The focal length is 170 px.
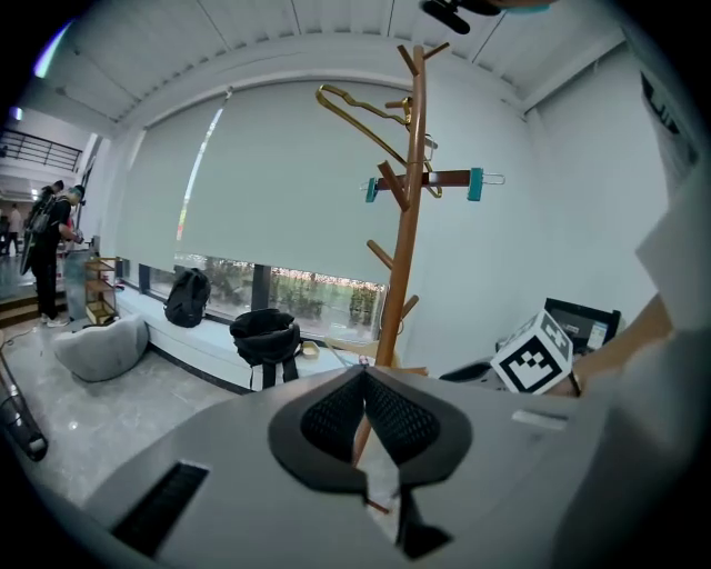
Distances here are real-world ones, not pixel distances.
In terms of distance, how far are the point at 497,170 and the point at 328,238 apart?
1.23 m

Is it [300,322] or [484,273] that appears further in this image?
[300,322]

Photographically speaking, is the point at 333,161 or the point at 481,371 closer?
the point at 481,371

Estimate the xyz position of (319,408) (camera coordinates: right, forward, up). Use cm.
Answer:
(-1.7, 6.5, -5.8)

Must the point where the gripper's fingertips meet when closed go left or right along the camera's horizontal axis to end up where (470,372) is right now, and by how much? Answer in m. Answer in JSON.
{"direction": "right", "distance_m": 0.183}

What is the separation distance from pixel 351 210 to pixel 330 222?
15.4cm

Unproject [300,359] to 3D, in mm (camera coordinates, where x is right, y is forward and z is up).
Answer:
(-351, 968, -486)

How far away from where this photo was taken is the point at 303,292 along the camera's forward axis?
1.24 m

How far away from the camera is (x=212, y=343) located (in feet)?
2.93

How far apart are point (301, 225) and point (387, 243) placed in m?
0.56

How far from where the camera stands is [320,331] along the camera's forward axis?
4.187ft

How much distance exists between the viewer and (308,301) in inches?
49.16

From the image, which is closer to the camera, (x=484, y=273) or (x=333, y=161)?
(x=484, y=273)

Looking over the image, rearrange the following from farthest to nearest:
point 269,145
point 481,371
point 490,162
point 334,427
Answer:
1. point 269,145
2. point 490,162
3. point 481,371
4. point 334,427

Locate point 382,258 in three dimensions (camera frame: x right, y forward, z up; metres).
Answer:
(0.052, 0.328, 0.048)

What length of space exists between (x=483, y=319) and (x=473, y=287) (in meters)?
0.23

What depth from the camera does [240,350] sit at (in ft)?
2.60

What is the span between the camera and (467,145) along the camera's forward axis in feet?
2.54

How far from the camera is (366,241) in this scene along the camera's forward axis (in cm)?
103.3

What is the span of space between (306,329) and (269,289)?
42.4cm

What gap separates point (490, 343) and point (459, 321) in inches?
13.37

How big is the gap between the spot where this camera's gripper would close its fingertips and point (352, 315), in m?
1.18

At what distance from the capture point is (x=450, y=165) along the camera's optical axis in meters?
0.79

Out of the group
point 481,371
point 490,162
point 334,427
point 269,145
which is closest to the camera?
point 334,427

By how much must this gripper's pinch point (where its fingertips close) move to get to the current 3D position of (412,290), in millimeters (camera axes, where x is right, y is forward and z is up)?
(290, 751, 9)

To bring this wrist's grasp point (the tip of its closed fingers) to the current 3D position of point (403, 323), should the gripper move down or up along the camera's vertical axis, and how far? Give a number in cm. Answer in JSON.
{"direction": "down", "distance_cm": 17.4}

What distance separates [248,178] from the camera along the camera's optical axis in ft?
3.20
